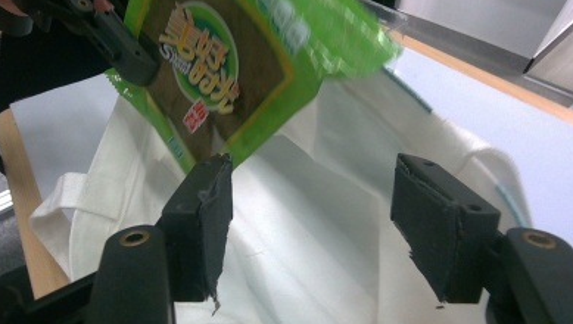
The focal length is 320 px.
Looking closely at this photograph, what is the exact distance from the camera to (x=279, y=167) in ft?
1.087

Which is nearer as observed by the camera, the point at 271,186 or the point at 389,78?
the point at 389,78

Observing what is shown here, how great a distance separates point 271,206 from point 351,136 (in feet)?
0.353

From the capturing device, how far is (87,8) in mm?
177

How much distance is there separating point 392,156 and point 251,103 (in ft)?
0.345

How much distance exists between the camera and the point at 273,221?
0.950 feet

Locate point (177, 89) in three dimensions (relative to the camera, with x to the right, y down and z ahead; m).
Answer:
(-0.059, -0.040, 0.173)

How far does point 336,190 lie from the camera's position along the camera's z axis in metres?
0.310

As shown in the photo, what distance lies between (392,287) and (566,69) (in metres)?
1.881

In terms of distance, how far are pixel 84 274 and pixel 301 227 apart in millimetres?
165

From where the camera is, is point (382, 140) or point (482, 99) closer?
point (382, 140)

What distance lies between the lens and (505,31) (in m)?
1.444

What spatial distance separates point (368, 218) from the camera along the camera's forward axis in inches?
11.28

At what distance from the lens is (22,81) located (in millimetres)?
445

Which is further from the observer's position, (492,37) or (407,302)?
(492,37)

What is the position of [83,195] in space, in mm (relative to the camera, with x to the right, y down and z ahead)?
(-130, 21, 203)

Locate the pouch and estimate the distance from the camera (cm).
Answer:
(217, 72), 15.3 cm

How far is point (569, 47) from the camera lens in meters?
1.630
